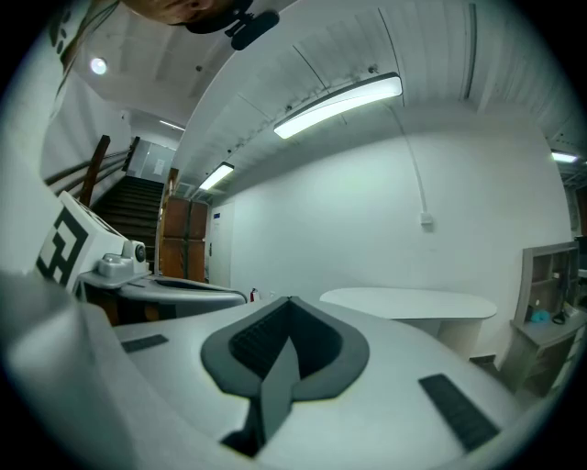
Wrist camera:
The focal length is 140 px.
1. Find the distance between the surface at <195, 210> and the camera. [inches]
around 18.6in
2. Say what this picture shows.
It is a wide, fisheye view of a white-walled indoor room with work surfaces, a staircase and ceiling lights, seen past pale equipment with dark grey parts in the foreground.
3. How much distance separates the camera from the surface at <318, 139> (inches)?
around 63.4in
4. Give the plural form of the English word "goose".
The plural of "goose" is "geese".
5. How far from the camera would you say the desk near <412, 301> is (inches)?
around 26.7in
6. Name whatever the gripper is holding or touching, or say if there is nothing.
Nothing that can be seen
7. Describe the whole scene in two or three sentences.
A fisheye camera looks across a white-walled room lit by long ceiling lights, with pale equipment and dark grey parts close to the lens. A white table with rounded ends stands by the wall, and a grey desk with shelves is on the right. On the left, a dark staircase rises beside brown panels, and a white piece with a black square pattern sits nearer the camera.
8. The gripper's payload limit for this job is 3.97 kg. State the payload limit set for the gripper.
The gripper's payload limit is 3.97 kg.
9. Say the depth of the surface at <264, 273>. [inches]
around 79.5in
